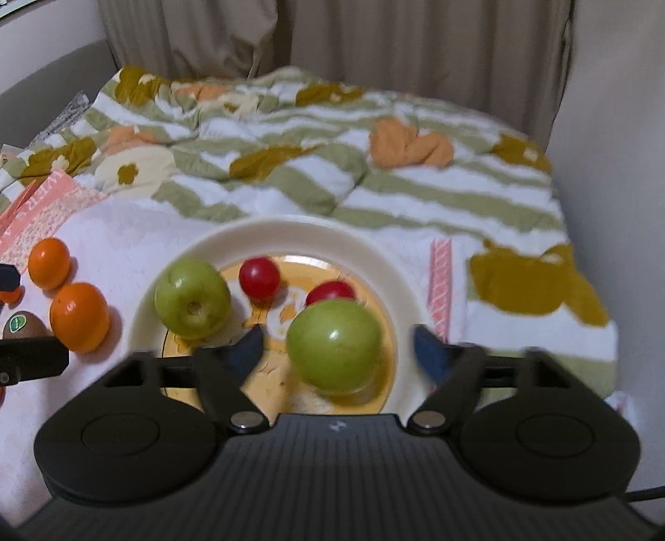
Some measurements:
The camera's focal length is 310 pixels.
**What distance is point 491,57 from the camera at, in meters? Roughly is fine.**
0.91 m

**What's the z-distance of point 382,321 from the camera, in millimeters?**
209 mm

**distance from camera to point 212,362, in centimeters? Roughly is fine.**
8 cm

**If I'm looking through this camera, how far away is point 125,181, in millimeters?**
646 mm

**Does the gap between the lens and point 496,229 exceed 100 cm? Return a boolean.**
False

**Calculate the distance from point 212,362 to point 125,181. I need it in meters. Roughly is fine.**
0.79 m

